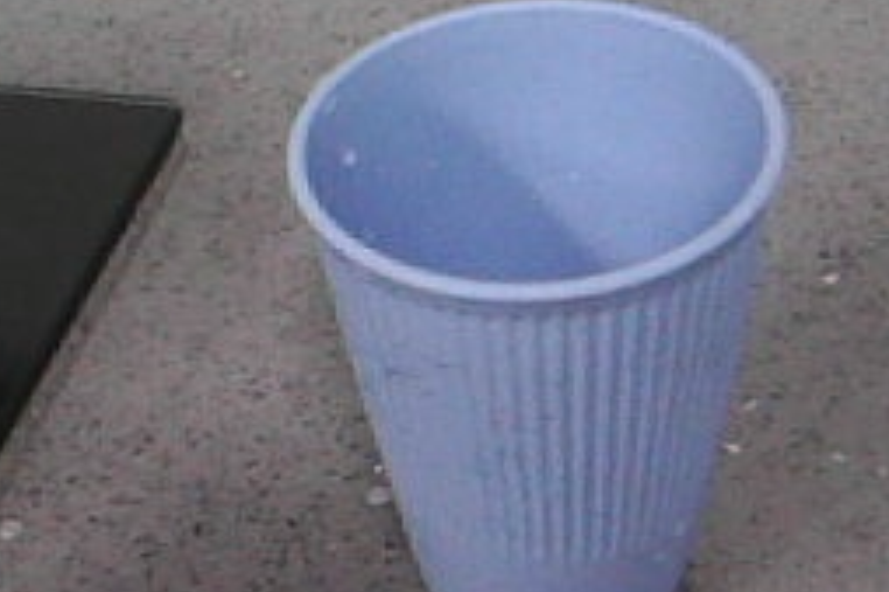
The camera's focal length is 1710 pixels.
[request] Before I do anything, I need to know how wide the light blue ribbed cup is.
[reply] About 2.7 inches.
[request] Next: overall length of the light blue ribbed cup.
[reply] It measures roughly 4.6 inches.
